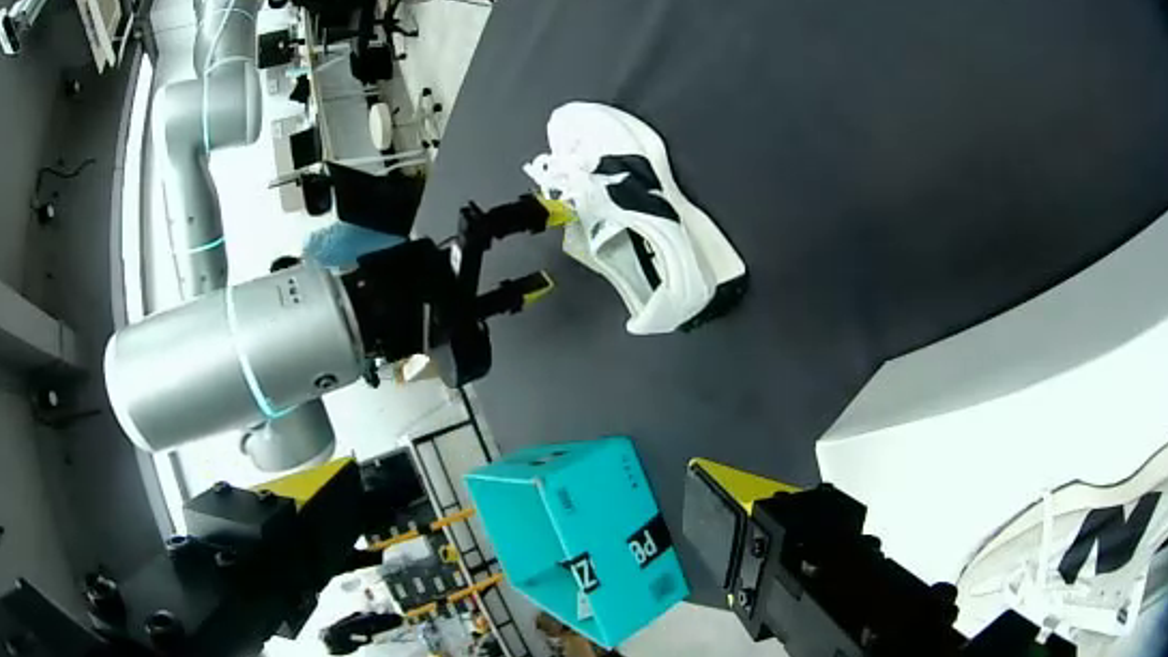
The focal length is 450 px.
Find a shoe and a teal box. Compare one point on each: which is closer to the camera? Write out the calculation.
Shoe: pixel (668, 263), depth ≈ 37.3 cm
Teal box: pixel (578, 533), depth ≈ 53.0 cm
Comparison: 37.3 < 53.0
Answer: shoe
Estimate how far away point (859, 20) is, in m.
0.22
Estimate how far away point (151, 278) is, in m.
2.77
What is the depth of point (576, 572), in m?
0.51
